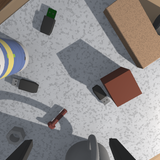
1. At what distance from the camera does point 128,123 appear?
around 25.7cm
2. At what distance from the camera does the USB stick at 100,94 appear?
around 23.8cm
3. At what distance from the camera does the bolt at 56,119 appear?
around 24.1cm
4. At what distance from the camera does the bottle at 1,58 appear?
around 14.4cm
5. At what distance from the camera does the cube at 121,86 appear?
around 20.3cm
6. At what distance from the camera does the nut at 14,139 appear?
around 25.0cm
